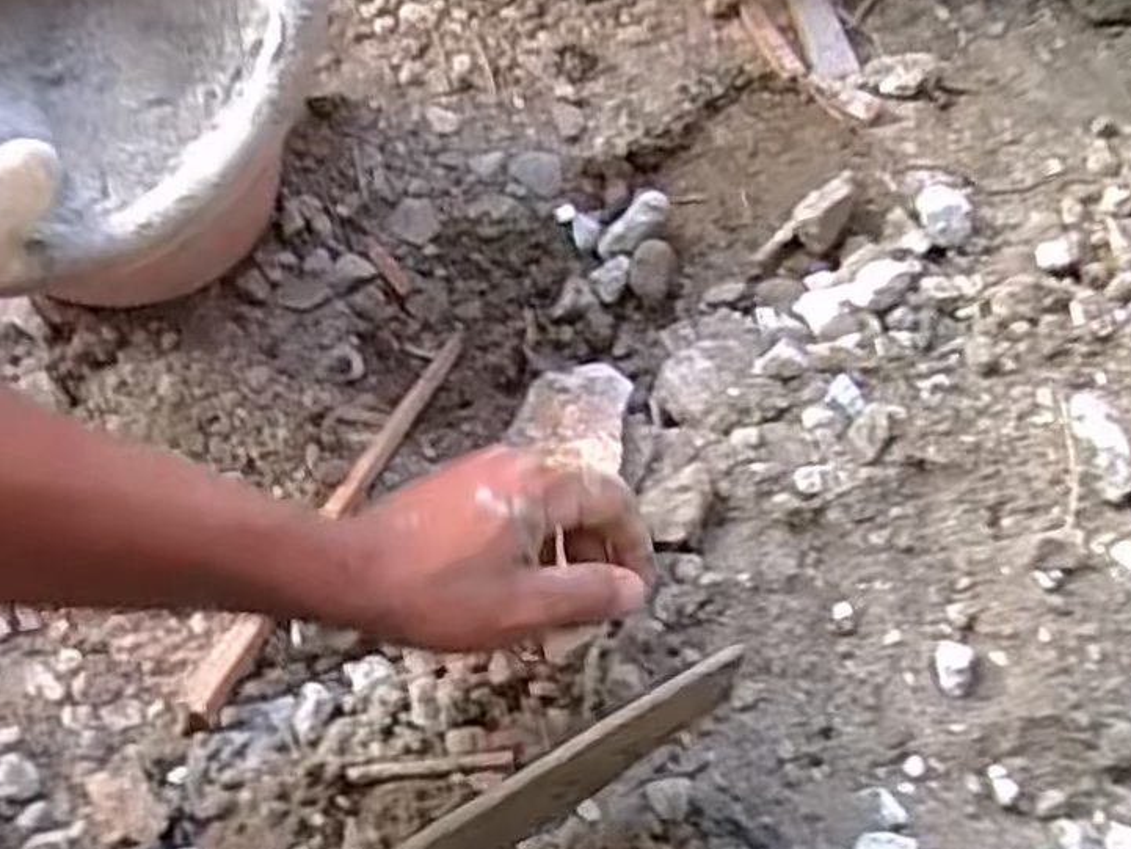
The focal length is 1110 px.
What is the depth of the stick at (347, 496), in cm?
60.2
